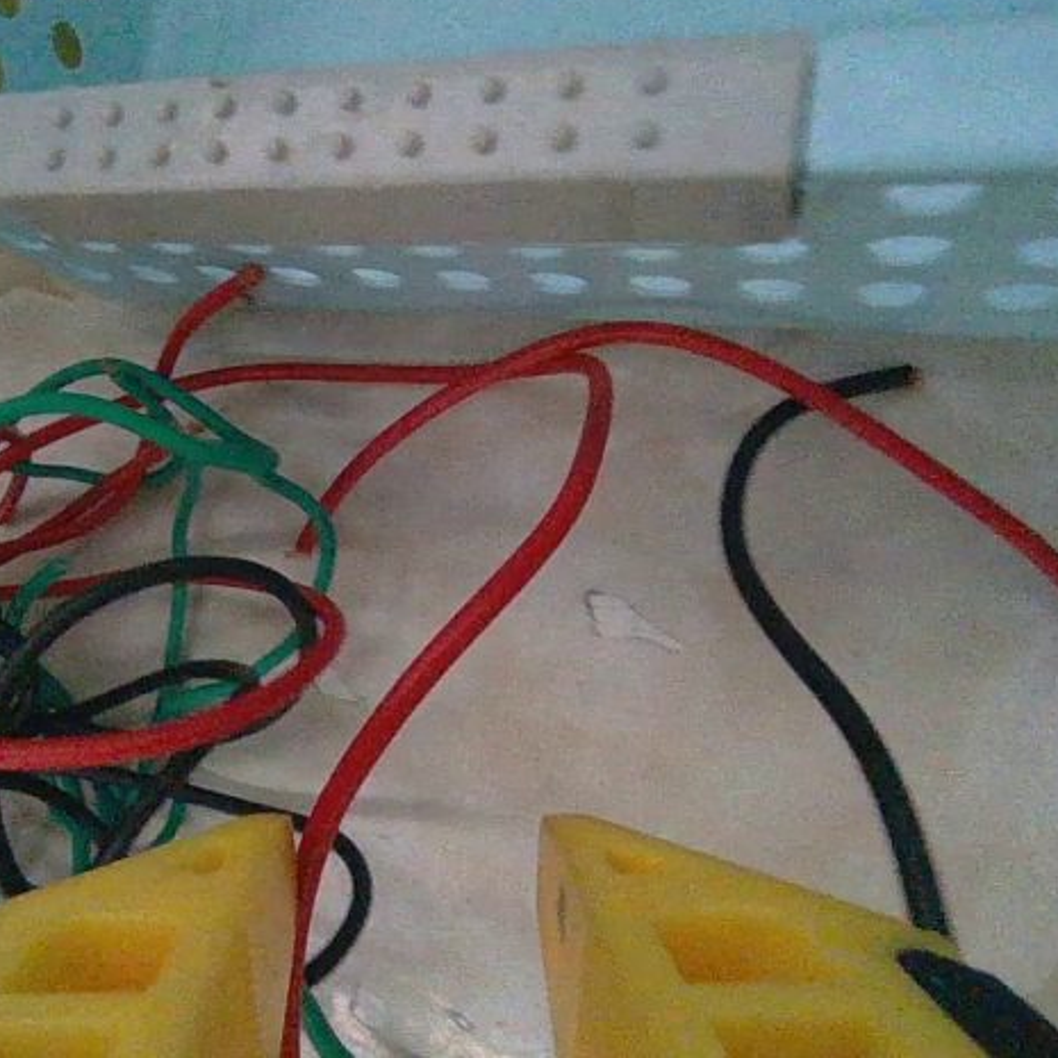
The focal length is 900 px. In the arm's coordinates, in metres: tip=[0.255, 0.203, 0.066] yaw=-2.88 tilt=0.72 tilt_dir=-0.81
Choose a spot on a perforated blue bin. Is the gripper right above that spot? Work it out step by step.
Perforated blue bin: at (936, 153)
Where the gripper would land: (551, 793)
Error right in the image ≈ 0.049 m
Error up in the image ≈ 0.055 m
Image right, in the arm's axes = (cos(yaw), sin(yaw)) = (cos(-2.88), sin(-2.88)) = (-0.966, -0.259)
Image up, in the arm's axes = (-sin(yaw), cos(yaw)) = (0.259, -0.966)
Move = error right * image right + error up * image up = 0.049 * (-0.966, -0.259) + 0.055 * (0.259, -0.966) = (-0.033, -0.066) m
New position = tip + move = (0.255, 0.203) + (-0.033, -0.066) = (0.222, 0.137) m
Length of the move = sqrt((-0.033)^2 + (-0.066)^2) = 0.074 m
Lined up (within 0.02 m)? 0.074 >= 0.02, so no
